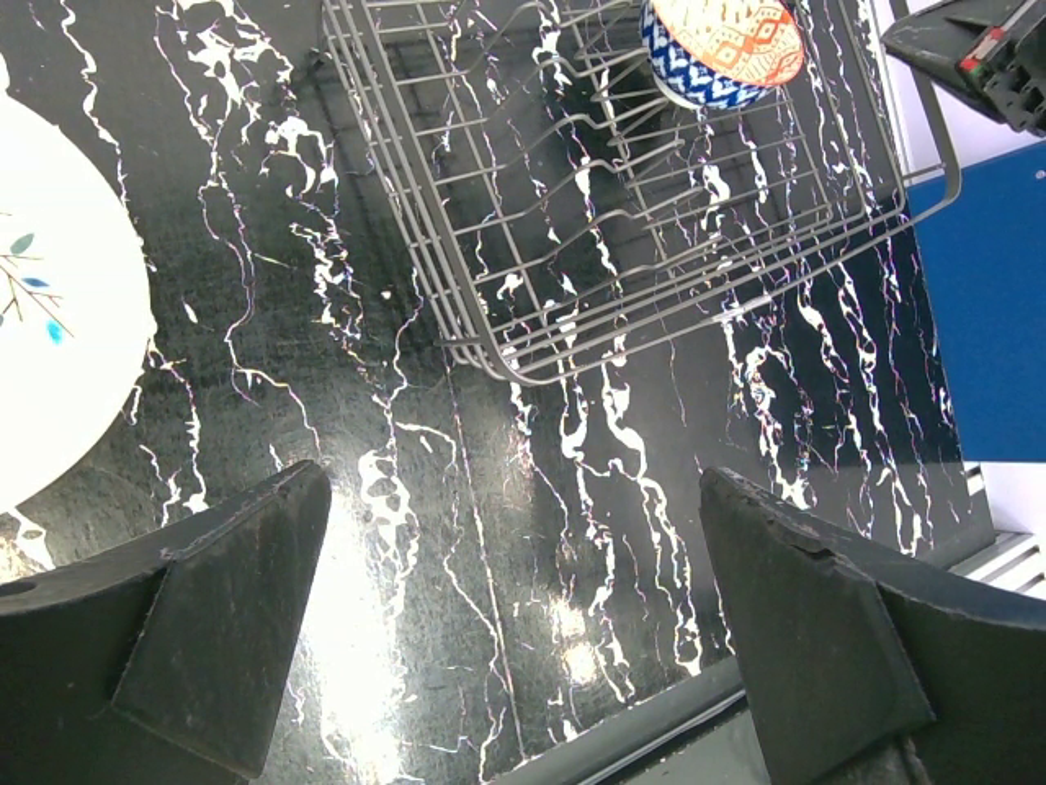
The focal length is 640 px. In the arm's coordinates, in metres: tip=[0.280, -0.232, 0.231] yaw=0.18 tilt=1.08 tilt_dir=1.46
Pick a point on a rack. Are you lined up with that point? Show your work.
Rack: at (540, 247)
Going straight down, the gripper lands at: (327, 485)
Gap right in the image ≈ 0.126 m
Gap up in the image ≈ 0.156 m
Image right, in the arm's axes = (cos(yaw), sin(yaw)) = (cos(0.18), sin(0.18)) = (0.984, 0.179)
Image up, in the arm's axes = (-sin(yaw), cos(yaw)) = (-0.179, 0.984)
Move = gap right · image right + gap up · image up = 0.126 · (0.984, 0.179) + 0.156 · (-0.179, 0.984) = (0.096, 0.176) m
Goal = tip + move = (0.280, -0.232) + (0.096, 0.176) = (0.376, -0.056) m
Length of the move = √(0.096² + 0.176²) = 0.200 m
Lined up (within 0.02 m)? 0.200 ≥ 0.02, so no
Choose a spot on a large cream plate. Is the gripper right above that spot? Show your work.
Large cream plate: at (51, 327)
Going straight down, the gripper lands at: (327, 485)
Gap right in the image ≈ -0.128 m
Gap up in the image ≈ 0.068 m
Image right, in the arm's axes = (cos(yaw), sin(yaw)) = (cos(0.18), sin(0.18)) = (0.984, 0.179)
Image up, in the arm's axes = (-sin(yaw), cos(yaw)) = (-0.179, 0.984)
Move = gap right · image right + gap up · image up = -0.128 · (0.984, 0.179) + 0.068 · (-0.179, 0.984) = (-0.138, 0.044) m
Goal = tip + move = (0.280, -0.232) + (-0.138, 0.044) = (0.142, -0.188) m
Length of the move = √((-0.138)² + 0.044²) = 0.145 m
Lined up (within 0.02 m)? 0.145 ≥ 0.02, so no
